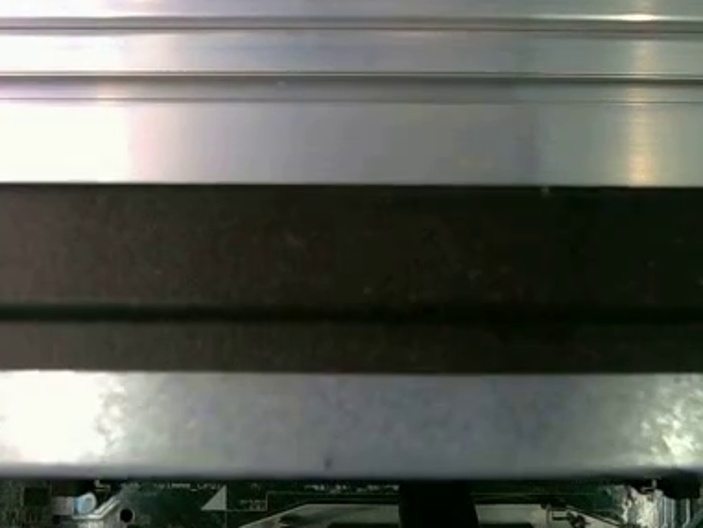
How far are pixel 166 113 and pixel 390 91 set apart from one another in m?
0.068

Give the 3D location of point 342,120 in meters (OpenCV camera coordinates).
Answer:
(-0.003, -0.044, 0.221)

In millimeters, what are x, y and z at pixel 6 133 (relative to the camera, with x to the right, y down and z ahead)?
(-105, -40, 226)

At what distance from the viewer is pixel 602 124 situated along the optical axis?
0.712 ft

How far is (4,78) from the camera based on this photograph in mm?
226

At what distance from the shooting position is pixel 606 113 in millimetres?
217

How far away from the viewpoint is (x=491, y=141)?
219mm

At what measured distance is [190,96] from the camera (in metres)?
0.223

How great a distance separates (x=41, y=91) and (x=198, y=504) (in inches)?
5.17

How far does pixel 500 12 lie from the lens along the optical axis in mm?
218

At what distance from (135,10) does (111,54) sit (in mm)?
16

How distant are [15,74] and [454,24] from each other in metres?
0.135

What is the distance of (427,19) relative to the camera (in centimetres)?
21.9

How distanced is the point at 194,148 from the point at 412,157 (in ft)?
0.217

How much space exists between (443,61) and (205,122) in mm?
75

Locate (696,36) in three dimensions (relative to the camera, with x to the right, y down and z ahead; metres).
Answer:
(0.107, -0.070, 0.215)

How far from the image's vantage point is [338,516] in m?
0.193

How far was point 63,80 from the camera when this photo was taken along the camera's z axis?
0.225 meters
